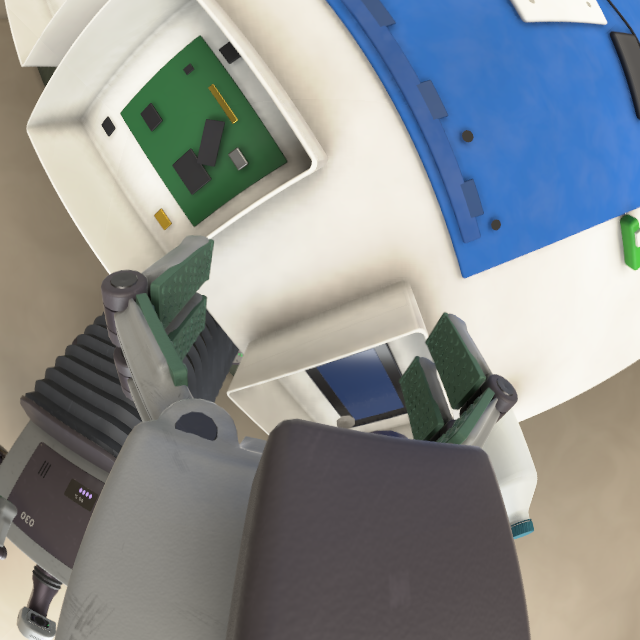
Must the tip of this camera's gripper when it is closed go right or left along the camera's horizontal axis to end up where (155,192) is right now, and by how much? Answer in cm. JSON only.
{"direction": "left", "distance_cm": 22.0}

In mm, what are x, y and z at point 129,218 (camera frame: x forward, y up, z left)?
(304, 138, 259)

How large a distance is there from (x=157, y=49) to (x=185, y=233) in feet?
0.87

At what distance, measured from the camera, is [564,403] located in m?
1.23

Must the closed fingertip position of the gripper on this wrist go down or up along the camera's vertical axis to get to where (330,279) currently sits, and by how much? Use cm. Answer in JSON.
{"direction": "up", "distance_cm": 5.2}

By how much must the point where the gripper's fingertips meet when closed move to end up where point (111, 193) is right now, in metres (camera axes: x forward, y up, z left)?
(0.145, 0.171, 0.282)

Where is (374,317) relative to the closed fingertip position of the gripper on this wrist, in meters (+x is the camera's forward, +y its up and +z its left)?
(0.178, 0.002, -0.062)

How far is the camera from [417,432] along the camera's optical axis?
12.2 centimetres

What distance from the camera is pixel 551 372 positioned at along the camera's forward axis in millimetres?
416

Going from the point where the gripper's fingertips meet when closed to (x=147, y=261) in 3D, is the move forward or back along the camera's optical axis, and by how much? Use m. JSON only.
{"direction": "forward", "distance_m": 0.182}

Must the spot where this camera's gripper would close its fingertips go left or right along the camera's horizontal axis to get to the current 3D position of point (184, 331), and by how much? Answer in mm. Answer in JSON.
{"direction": "left", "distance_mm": 57}

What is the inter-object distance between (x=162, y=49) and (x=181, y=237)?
0.27 m

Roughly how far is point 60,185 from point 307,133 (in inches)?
11.72

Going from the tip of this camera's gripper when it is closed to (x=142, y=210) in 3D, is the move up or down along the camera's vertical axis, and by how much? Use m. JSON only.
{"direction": "up", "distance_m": 0.154}

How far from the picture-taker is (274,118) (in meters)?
0.25

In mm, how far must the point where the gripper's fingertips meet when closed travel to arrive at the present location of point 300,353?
201

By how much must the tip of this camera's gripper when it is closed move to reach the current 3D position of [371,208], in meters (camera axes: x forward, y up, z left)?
(0.169, 0.129, -0.060)

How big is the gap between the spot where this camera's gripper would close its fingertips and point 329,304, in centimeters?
24.9

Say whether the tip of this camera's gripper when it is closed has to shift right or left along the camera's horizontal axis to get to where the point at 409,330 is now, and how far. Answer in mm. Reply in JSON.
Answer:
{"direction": "right", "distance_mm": 88}

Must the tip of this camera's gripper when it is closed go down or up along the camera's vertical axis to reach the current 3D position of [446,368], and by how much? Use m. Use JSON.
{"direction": "down", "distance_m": 0.022}
